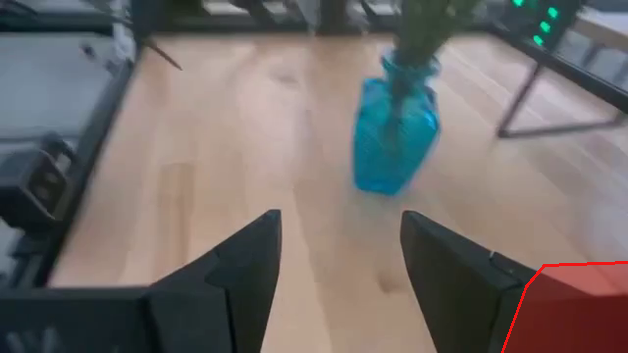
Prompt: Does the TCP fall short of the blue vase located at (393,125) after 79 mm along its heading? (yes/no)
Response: Yes

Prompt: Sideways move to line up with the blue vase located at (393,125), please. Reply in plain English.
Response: Seen from the wrist camera, the blue vase located at (393,125) is offset from the fingertips by 54 mm right.

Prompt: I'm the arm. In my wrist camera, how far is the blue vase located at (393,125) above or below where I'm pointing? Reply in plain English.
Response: According to the wrist camera, the blue vase located at (393,125) sits relative to the claw's center line at 5 mm up.

